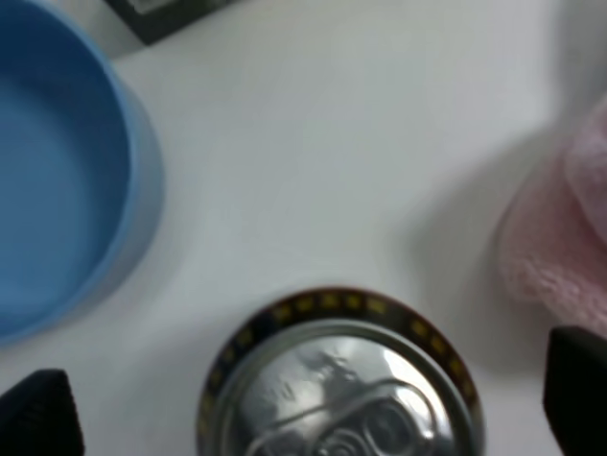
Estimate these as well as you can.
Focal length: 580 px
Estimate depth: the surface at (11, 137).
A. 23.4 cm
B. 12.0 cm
A
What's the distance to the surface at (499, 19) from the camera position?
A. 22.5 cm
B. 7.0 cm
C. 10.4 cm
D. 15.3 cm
A
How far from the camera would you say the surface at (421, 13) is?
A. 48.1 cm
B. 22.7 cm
B
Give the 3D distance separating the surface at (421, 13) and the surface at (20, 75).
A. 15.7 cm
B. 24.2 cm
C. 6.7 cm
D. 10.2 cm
A
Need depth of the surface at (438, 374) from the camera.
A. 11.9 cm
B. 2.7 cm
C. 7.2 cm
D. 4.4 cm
A
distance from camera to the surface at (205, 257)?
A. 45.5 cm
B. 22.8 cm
B
